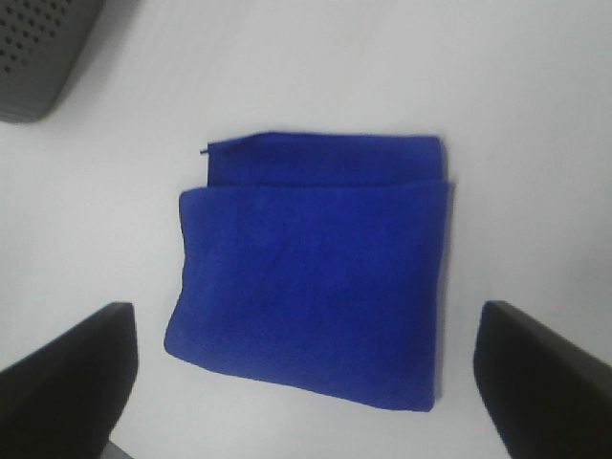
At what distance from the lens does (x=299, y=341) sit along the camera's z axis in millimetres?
308

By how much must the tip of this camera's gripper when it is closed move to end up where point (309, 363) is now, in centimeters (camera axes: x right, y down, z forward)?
(0.2, 6.4, 18.4)

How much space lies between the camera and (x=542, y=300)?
28.8 cm

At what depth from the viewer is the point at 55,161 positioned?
0.393 meters

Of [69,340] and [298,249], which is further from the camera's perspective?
[298,249]

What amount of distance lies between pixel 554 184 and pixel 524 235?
0.117 ft

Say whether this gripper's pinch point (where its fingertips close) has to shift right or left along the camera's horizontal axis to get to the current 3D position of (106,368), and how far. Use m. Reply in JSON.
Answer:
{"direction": "left", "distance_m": 0.042}

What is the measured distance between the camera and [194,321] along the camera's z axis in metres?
0.333

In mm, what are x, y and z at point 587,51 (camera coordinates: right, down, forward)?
(172, -99, 295)

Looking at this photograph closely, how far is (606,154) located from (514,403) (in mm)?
239

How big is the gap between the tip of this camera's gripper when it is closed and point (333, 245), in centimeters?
19.4

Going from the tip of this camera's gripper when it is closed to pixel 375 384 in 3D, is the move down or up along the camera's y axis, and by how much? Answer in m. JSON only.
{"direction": "down", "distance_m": 0.072}

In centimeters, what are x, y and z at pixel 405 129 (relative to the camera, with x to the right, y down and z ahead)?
(6.6, -5.6, 31.8)

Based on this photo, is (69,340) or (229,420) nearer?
(69,340)

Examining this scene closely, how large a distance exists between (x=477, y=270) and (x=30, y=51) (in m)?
0.339

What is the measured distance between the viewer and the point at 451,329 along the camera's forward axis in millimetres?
300

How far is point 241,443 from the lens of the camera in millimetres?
333

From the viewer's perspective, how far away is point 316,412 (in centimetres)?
32.0

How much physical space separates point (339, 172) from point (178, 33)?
169mm

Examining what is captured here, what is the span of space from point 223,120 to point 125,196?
0.322ft

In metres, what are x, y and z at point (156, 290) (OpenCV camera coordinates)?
(-0.112, 0.058, 0.360)

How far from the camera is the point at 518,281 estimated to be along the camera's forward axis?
29.2 cm

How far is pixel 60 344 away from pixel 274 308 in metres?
0.229

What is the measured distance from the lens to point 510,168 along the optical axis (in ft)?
0.983
